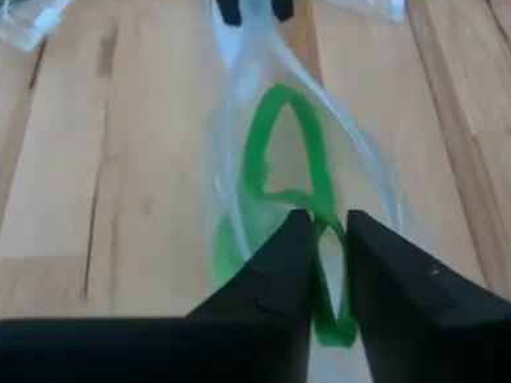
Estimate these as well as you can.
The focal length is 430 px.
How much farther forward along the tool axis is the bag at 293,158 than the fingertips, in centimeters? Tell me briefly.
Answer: Close to 13.1 centimeters.
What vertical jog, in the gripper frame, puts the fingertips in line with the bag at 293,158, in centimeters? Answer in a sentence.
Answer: Move the gripper 3.1 centimeters down.
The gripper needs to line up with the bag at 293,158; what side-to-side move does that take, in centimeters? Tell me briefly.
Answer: 1.0 centimeters left, roughly.
